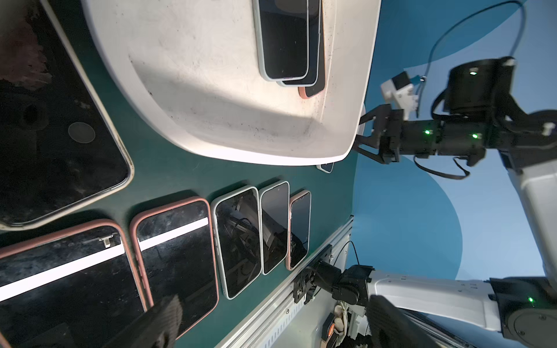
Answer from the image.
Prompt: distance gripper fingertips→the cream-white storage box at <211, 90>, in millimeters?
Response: 187 millimeters

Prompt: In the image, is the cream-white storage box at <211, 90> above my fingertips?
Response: yes

